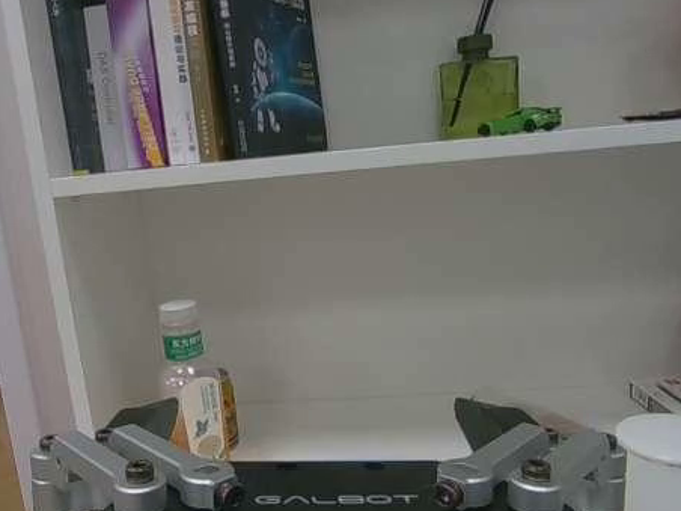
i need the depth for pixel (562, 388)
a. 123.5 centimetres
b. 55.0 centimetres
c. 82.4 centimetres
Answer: c.
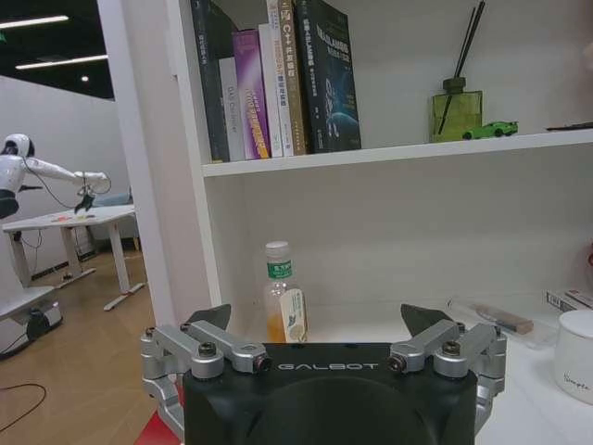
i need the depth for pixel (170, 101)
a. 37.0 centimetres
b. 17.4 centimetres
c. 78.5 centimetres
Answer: c.
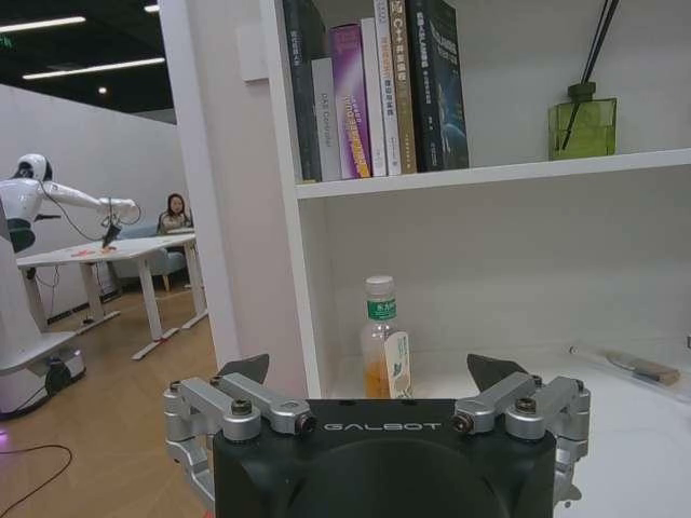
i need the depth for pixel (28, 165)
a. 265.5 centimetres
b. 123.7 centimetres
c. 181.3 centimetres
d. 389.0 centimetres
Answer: a.
